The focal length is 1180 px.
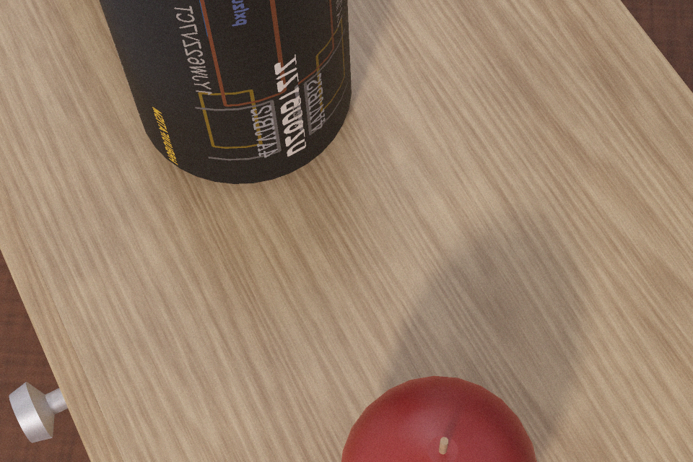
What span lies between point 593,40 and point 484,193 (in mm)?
89

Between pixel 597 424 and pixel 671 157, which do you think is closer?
pixel 597 424

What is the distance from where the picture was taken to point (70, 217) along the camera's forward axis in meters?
0.473

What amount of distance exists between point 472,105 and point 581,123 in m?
0.045

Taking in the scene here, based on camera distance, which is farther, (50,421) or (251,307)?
(50,421)

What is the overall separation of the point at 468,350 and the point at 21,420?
206 millimetres

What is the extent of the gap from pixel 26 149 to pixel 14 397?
0.373ft

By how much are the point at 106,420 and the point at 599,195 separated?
210 mm

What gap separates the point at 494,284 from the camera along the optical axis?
0.455 m

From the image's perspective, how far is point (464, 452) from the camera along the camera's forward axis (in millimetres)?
365

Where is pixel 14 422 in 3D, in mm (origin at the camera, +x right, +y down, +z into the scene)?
(-176, 101, 622)

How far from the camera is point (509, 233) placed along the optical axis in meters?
0.464

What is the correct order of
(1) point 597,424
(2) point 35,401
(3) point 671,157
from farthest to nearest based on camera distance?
1. (2) point 35,401
2. (3) point 671,157
3. (1) point 597,424

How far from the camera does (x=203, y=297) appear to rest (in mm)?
455

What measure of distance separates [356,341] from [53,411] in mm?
163

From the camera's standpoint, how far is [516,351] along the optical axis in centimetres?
44.2

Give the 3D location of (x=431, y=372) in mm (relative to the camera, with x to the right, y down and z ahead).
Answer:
(32, 53, 439)

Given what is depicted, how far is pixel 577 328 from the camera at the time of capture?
1.462 feet

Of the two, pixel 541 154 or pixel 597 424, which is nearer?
pixel 597 424

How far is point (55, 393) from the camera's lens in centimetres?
52.9

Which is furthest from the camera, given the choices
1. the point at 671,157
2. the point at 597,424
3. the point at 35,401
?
the point at 35,401

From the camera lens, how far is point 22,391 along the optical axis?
1.714ft

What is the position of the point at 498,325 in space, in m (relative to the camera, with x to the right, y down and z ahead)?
(0.058, 0.036, 0.447)
